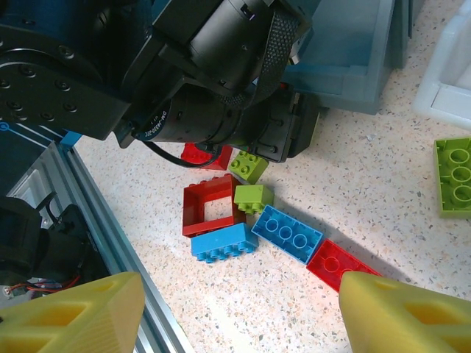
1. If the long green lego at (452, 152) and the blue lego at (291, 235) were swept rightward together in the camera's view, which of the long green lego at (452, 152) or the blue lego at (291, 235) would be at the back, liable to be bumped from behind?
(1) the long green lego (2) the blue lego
2
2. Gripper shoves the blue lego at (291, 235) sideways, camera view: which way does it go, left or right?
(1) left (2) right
2
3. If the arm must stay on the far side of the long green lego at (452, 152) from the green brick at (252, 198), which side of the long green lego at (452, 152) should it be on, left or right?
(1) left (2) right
2
